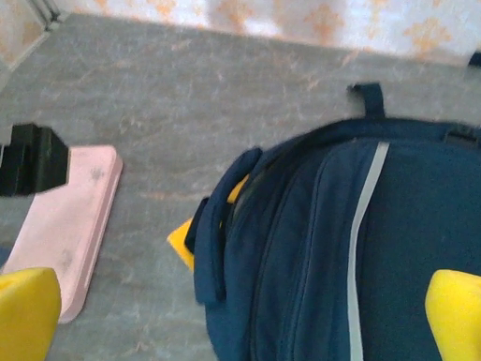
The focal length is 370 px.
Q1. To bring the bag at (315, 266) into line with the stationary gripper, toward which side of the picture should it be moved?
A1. Left.

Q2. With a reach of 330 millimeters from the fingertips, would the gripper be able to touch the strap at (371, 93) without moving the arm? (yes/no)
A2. No.

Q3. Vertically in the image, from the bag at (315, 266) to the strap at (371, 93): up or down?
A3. Up.

